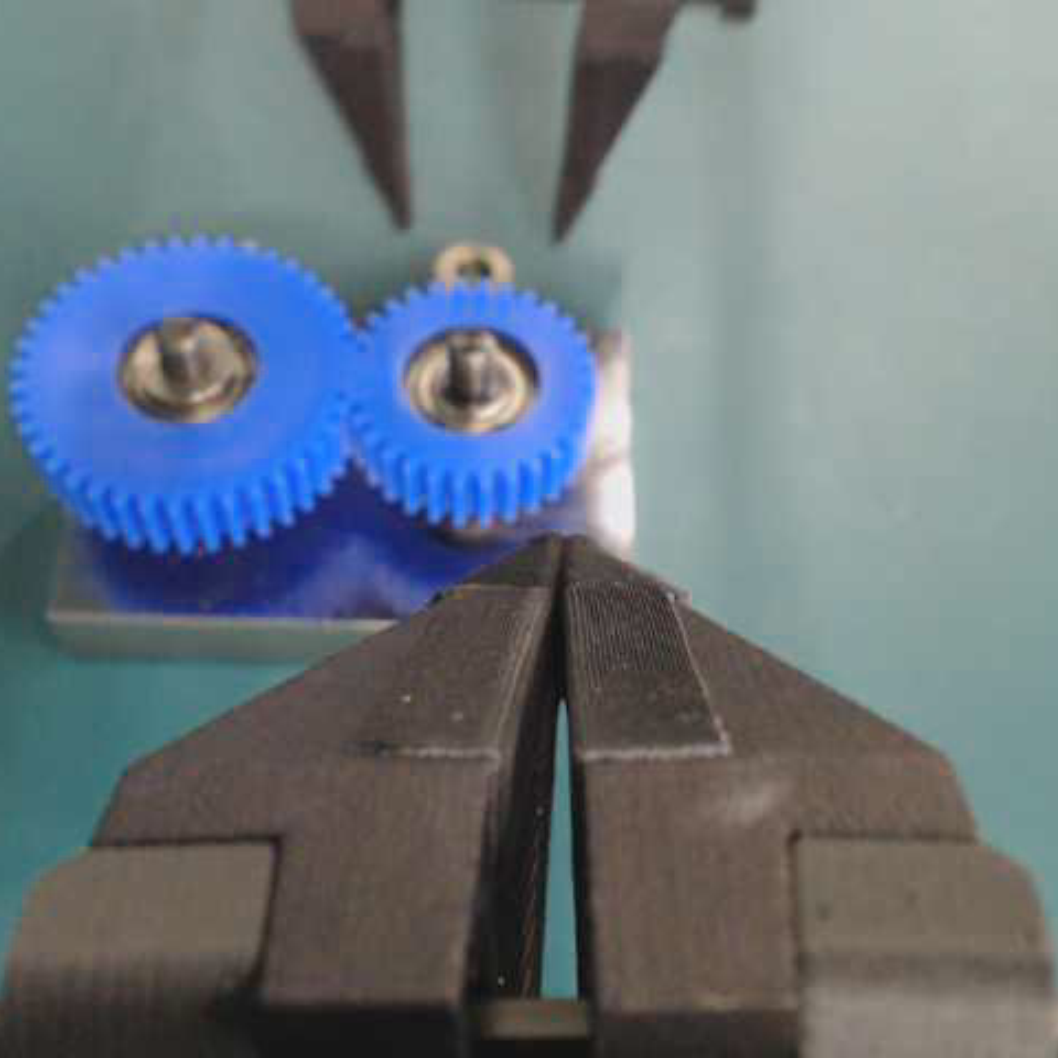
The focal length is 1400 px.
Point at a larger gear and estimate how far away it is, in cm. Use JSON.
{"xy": [188, 452], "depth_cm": 33.8}
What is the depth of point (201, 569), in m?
0.37
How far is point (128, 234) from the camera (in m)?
0.46
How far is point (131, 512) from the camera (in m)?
0.34
